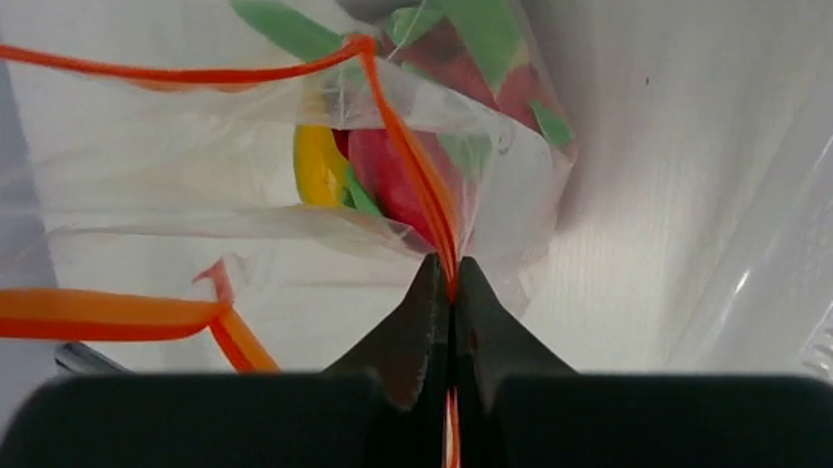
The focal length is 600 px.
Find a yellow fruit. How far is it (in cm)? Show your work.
Location: (321, 166)
Endpoints: (320, 126), (320, 204)
Size in the image = 204 - 126 = 78 px
Physical size ≈ 4.0 cm
Distance = focal length · physical size / size in the image = 600 · 4.0 / 78 = 30.8 cm
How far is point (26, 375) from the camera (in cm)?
71.3
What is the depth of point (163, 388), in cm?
3.4
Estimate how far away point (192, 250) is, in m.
0.49
